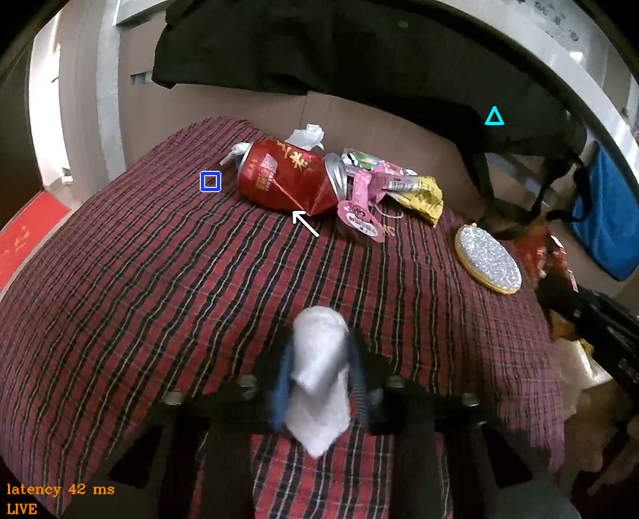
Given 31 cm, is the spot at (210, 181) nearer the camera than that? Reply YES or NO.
YES.

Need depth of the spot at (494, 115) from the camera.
19.9 cm.

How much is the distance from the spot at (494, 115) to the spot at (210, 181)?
35.0 cm.

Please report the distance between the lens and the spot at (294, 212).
21.7 cm.

